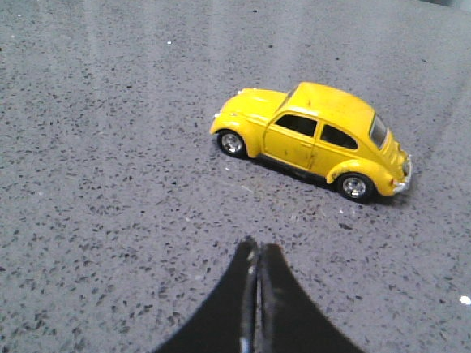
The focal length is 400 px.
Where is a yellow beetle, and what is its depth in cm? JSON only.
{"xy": [314, 140], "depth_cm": 19.8}
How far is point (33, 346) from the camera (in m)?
0.127
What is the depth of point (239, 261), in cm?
9.9
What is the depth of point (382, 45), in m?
0.397
